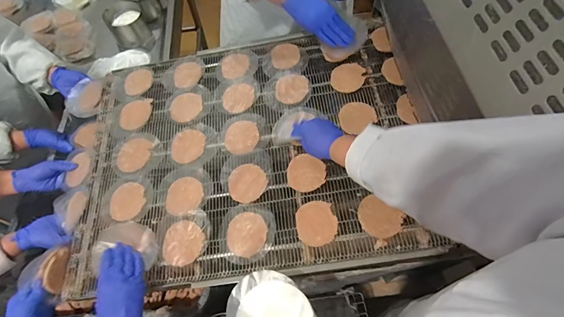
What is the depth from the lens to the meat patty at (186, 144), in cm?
76.5
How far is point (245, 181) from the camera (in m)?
0.688
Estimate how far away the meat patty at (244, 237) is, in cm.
64.3
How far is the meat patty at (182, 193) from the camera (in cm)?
70.1
